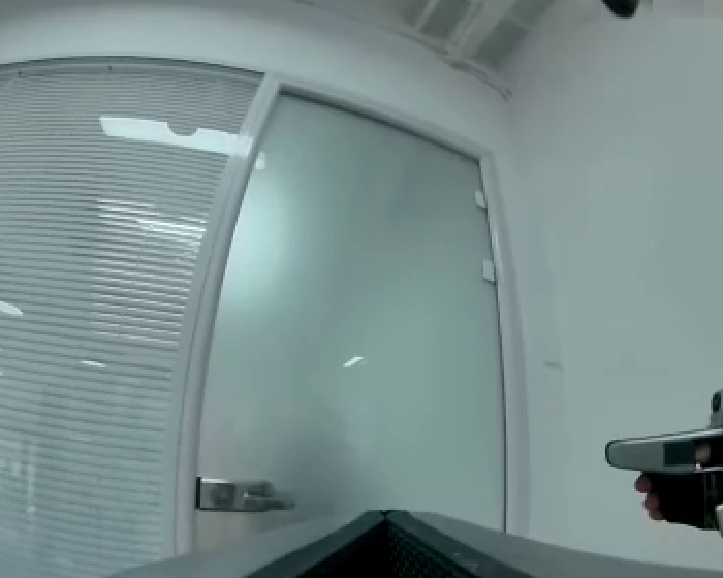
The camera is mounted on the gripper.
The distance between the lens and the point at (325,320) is 78.5 centimeters.
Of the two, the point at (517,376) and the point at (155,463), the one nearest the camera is the point at (155,463).
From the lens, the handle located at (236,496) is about 54.6 centimeters away.
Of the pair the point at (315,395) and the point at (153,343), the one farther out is the point at (315,395).
